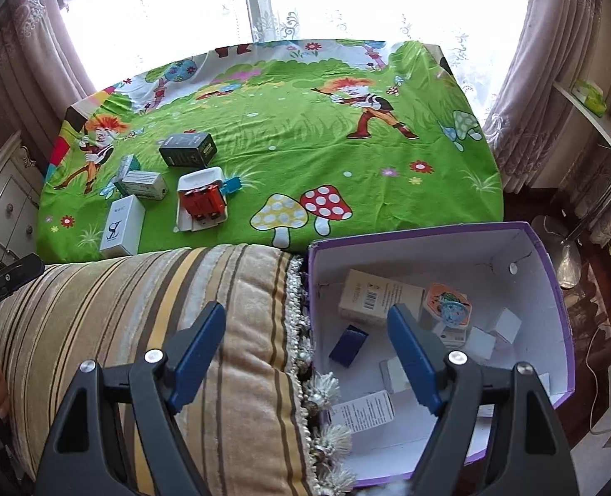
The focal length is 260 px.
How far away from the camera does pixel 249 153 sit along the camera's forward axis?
1.167 feet

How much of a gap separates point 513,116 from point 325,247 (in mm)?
949

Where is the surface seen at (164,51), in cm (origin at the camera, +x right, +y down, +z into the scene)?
(-46.0, -62.7, 54.9)

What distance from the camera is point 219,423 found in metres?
0.11

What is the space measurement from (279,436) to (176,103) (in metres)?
0.68

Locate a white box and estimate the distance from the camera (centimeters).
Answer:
(201, 179), 30.1 centimeters

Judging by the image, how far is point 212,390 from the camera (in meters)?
0.12

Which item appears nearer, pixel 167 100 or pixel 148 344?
pixel 148 344

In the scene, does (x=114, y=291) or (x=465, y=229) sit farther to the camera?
(x=465, y=229)

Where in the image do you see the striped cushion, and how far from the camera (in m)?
(157,310), 0.160 m

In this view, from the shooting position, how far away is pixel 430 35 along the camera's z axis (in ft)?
1.76

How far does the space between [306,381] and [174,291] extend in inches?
4.77

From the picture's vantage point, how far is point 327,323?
31.2cm

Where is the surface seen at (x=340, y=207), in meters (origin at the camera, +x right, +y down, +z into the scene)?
(0.041, -0.047, 0.293)

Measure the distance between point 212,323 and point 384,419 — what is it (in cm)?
23.8

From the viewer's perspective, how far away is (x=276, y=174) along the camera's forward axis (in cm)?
32.9

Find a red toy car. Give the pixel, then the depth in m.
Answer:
[202, 204], 0.272 m

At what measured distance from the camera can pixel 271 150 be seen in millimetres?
355

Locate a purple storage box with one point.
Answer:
[547, 268]

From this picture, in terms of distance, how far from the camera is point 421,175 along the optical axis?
310 millimetres

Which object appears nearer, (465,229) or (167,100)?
(465,229)

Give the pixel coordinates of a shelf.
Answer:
(603, 125)

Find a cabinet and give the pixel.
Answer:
[3,210]
